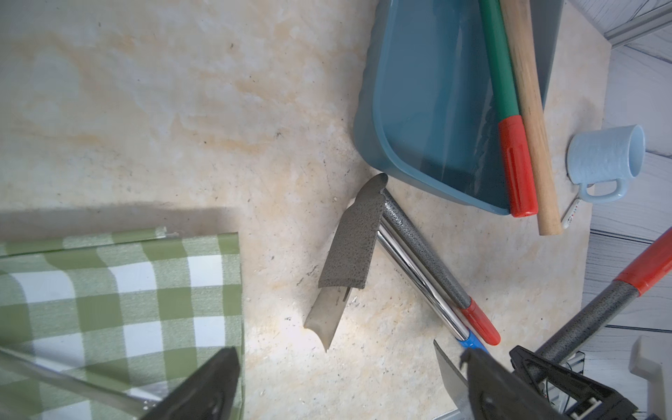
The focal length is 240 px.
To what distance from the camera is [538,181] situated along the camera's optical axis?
0.276m

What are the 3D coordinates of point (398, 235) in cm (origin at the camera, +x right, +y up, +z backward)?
(6.3, -1.4, -27.4)

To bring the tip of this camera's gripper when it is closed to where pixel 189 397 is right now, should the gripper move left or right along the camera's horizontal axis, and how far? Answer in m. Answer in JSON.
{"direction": "left", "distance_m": 0.045}

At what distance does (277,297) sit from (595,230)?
761 millimetres

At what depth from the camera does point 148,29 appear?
0.589 feet

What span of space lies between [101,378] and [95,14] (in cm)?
24.1

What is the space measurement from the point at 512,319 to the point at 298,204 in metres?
0.445

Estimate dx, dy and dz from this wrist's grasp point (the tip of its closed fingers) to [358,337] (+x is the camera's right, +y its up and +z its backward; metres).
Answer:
(0.017, -0.078, -0.187)

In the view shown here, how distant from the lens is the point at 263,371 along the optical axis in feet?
0.774

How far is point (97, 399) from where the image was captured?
164 mm

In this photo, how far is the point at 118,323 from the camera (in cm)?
17.2

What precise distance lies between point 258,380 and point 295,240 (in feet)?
0.442

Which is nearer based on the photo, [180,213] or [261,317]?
[180,213]

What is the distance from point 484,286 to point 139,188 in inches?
18.13

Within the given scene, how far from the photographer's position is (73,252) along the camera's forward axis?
15.2 centimetres

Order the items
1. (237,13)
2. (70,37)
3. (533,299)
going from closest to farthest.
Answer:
(70,37)
(237,13)
(533,299)

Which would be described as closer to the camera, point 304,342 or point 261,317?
point 261,317

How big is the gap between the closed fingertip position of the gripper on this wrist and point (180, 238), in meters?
0.153

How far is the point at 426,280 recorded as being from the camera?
11.65 inches

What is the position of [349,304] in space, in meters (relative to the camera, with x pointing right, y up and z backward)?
(0.006, -0.089, -0.274)

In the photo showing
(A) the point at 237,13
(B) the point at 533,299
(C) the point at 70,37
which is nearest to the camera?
(C) the point at 70,37

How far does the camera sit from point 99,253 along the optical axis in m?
0.158

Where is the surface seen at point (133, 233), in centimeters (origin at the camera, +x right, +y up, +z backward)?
(-14.7, -0.7, -16.4)

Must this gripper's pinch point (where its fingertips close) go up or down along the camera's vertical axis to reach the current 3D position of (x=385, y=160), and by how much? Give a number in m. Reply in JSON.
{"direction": "up", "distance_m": 0.103}

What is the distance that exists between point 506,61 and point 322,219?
277 mm

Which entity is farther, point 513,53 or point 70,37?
point 513,53

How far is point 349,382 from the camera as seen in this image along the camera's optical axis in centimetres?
28.2
